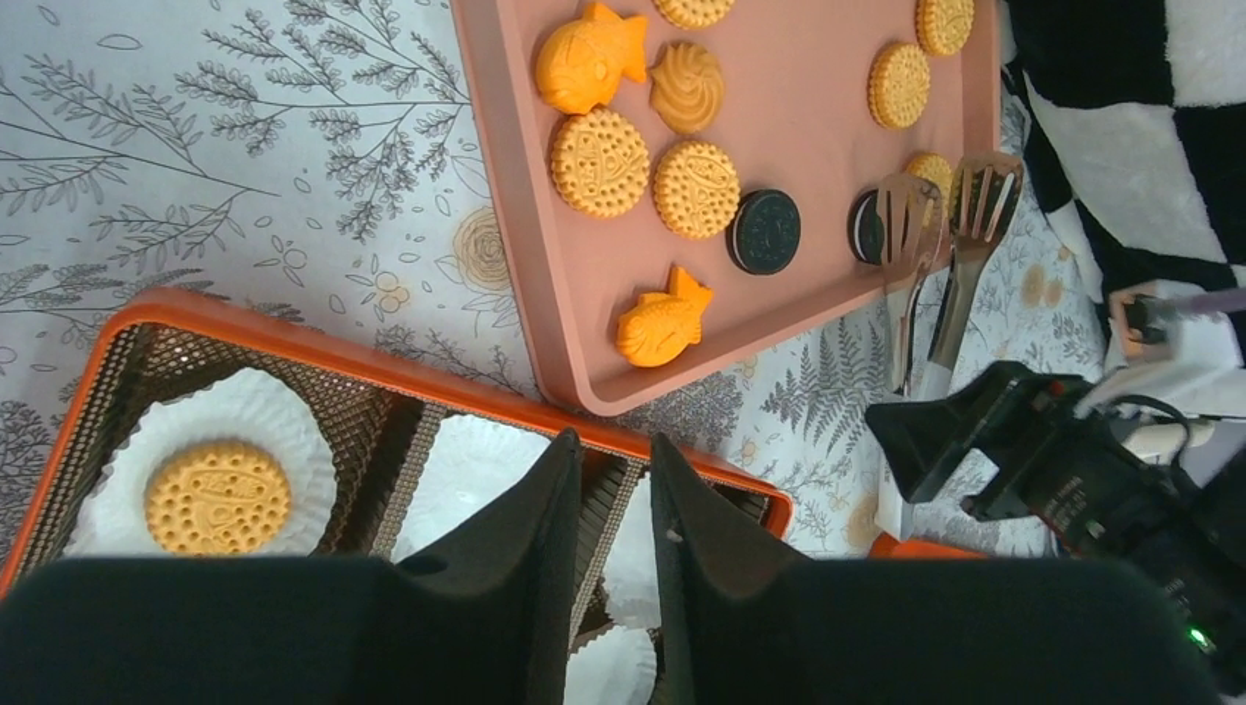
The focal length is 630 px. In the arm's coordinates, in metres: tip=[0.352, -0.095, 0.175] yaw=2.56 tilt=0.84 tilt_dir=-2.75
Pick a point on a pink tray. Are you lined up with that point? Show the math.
Pink tray: at (807, 146)
Going straight down, the gripper lands at: (424, 334)
Offset right in the picture ≈ 0.217 m
Offset up in the picture ≈ 0.095 m
Picture right, in the arm's axes = (cos(yaw), sin(yaw)) = (cos(2.56), sin(2.56)) = (-0.836, 0.549)
Picture up, in the arm's axes = (-sin(yaw), cos(yaw)) = (-0.549, -0.836)
Move = offset right × picture right + offset up × picture up = 0.217 × (-0.836, 0.549) + 0.095 × (-0.549, -0.836) = (-0.234, 0.040) m
New position = tip + move = (0.352, -0.095) + (-0.234, 0.040) = (0.118, -0.055) m
Length of the move = √((-0.234)² + 0.040²) = 0.237 m
Lined up (within 0.02 m)? 0.237 ≥ 0.02, so no
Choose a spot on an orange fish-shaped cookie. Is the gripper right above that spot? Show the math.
Orange fish-shaped cookie: at (589, 55)
Going straight down, the gripper lands at: (424, 334)
Offset right in the picture ≈ 0.066 m
Offset up in the picture ≈ 0.120 m
Picture right, in the arm's axes = (cos(yaw), sin(yaw)) = (cos(2.56), sin(2.56)) = (-0.836, 0.549)
Picture up, in the arm's axes = (-sin(yaw), cos(yaw)) = (-0.549, -0.836)
Move = offset right × picture right + offset up × picture up = 0.066 × (-0.836, 0.549) + 0.120 × (-0.549, -0.836) = (-0.121, -0.064) m
New position = tip + move = (0.352, -0.095) + (-0.121, -0.064) = (0.231, -0.159) m
Length of the move = √((-0.121)² + (-0.064)²) = 0.137 m
Lined up (within 0.02 m)? 0.137 ≥ 0.02, so no
